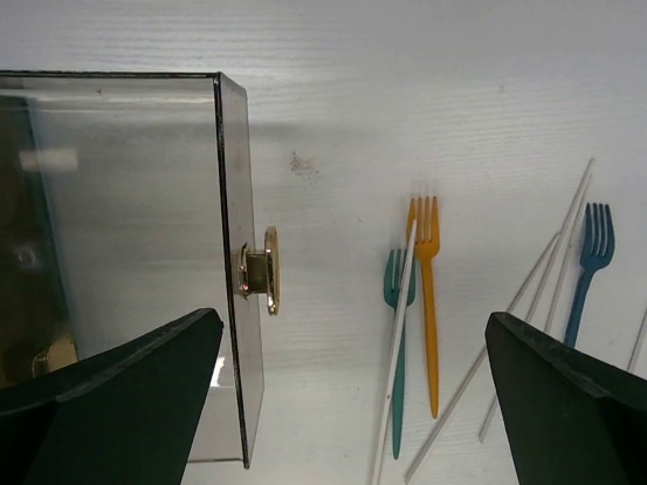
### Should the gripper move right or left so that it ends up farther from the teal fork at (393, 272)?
left

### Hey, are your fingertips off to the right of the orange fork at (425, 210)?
no

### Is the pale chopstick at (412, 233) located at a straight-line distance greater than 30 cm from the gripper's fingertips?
no

